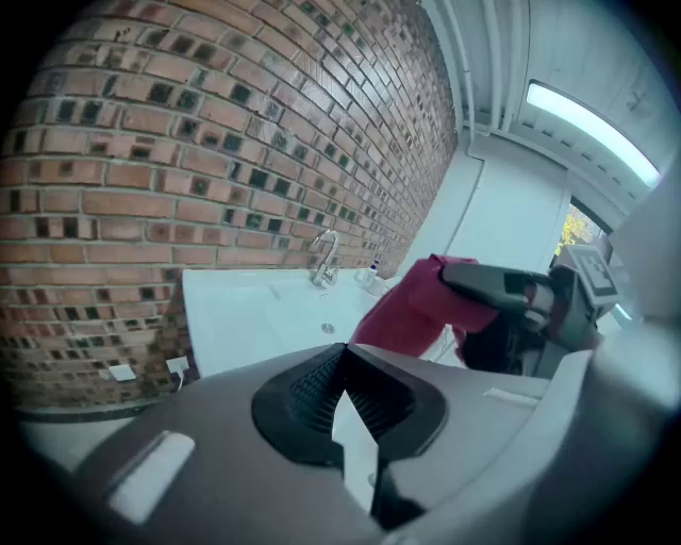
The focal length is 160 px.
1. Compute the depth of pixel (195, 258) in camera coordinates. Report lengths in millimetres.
Looks like 341 millimetres.
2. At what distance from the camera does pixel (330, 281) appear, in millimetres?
Looks like 669 millimetres.
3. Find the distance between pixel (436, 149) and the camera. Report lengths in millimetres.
1022 millimetres.
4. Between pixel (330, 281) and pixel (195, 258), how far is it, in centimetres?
The distance is about 48.2 centimetres.
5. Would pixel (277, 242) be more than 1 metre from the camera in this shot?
no
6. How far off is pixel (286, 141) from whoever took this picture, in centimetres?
It's roughly 35.7 centimetres from the lens.
